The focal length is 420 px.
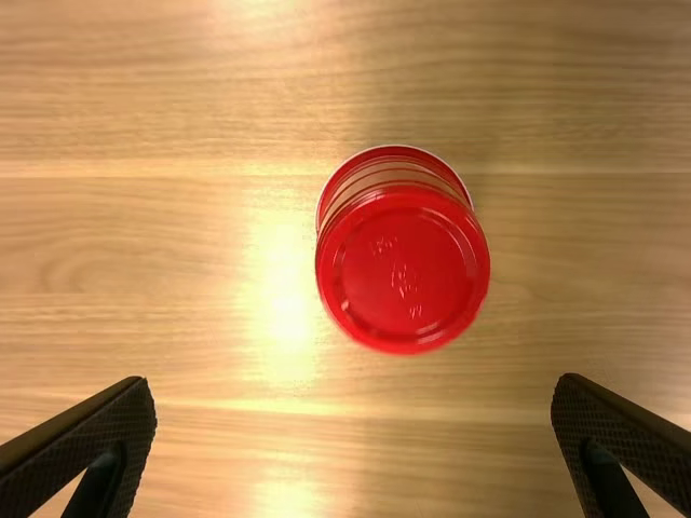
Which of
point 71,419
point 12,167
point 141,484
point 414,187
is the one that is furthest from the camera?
point 141,484

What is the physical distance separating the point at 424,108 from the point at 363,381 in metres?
0.177

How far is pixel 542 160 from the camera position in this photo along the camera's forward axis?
0.240m

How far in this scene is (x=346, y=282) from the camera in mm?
149

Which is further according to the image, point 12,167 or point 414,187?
point 12,167

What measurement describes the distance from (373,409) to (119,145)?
0.235 metres

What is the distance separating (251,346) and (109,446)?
8.64 inches

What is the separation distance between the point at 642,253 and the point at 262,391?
25.6cm

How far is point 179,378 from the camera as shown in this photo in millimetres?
293

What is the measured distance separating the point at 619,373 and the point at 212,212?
0.915ft

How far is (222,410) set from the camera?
11.69 inches

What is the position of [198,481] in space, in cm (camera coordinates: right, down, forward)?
(-11.3, 16.9, 31.4)

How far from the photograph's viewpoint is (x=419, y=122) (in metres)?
0.239

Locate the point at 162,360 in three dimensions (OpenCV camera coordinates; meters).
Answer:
(-0.129, 0.072, 0.291)

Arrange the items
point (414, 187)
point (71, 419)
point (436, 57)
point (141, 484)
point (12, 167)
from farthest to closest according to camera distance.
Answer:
point (141, 484)
point (12, 167)
point (436, 57)
point (414, 187)
point (71, 419)

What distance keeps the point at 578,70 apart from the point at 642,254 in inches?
4.49

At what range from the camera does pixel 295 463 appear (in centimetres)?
30.4

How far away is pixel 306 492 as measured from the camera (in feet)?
1.016

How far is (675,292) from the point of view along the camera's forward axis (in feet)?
0.833

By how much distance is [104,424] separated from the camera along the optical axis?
68 mm

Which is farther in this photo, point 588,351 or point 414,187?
point 588,351

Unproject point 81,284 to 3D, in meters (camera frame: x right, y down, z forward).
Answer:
(-0.179, 0.018, 0.280)
